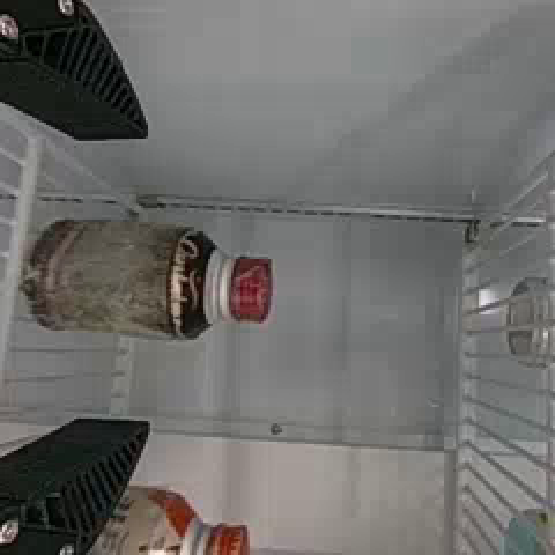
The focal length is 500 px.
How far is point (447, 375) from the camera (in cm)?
42.6
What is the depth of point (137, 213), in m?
0.418
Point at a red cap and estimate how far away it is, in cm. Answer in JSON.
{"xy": [250, 297], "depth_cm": 27.7}
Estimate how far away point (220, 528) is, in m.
0.268
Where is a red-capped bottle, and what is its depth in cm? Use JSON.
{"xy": [130, 278], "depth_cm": 26.1}
